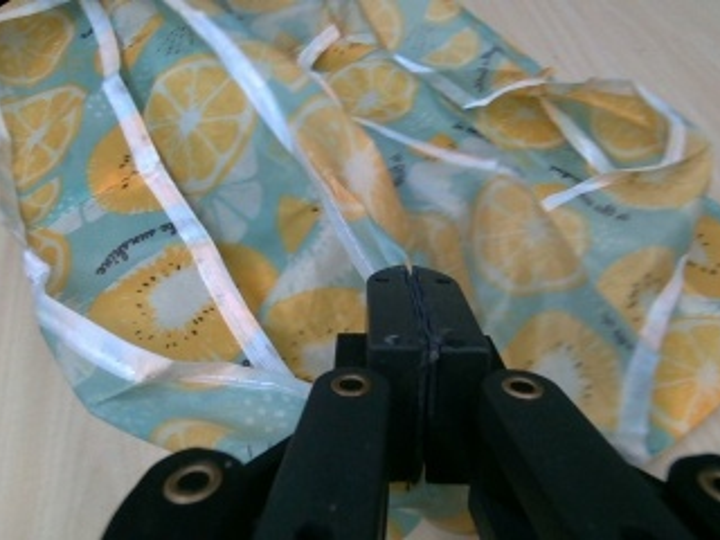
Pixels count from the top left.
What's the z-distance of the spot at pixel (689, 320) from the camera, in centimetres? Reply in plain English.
The distance between the lens and the spot at pixel (689, 320) is 20 centimetres.
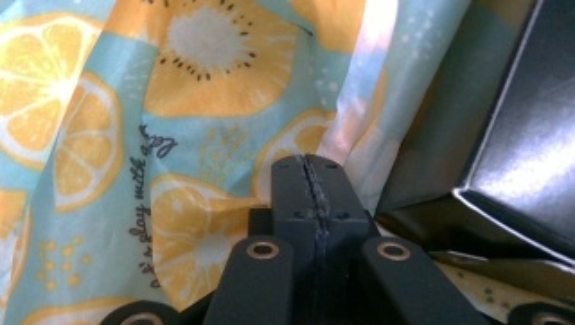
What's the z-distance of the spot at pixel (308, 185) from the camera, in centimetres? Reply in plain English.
The distance between the lens and the spot at pixel (308, 185) is 9 centimetres.
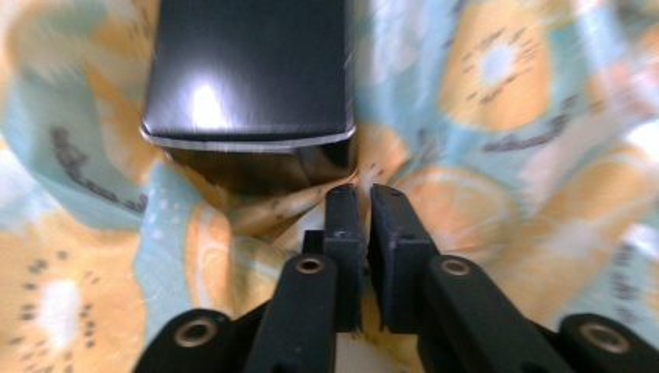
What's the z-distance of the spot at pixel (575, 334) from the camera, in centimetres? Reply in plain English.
The distance between the lens and the spot at pixel (575, 334) is 5 centimetres.
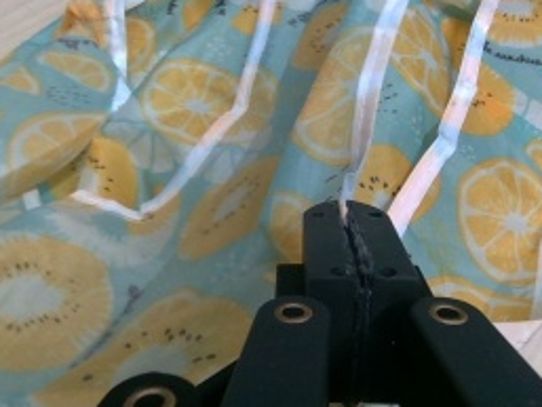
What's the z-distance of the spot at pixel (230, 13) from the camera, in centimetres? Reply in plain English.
The distance between the lens and the spot at pixel (230, 13) is 26 centimetres.
